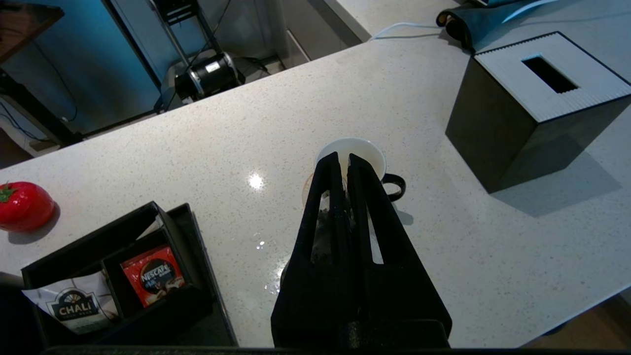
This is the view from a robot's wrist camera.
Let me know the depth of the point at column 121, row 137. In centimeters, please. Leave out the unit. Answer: 61.2
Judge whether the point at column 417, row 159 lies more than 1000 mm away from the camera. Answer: No
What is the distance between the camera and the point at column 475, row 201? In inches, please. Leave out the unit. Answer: 18.6
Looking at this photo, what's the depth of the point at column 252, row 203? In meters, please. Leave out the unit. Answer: 0.506
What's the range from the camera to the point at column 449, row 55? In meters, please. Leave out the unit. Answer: 0.638
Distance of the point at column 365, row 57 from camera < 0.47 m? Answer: No
